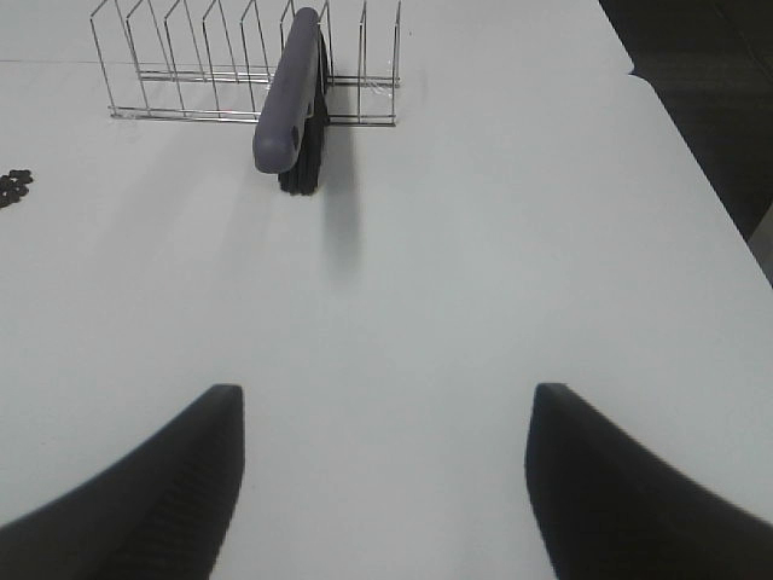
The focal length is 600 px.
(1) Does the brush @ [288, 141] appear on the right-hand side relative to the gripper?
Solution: No.
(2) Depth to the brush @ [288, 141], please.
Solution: Roughly 15.2 inches.
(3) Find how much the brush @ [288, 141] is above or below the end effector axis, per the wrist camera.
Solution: 0.4 inches up.
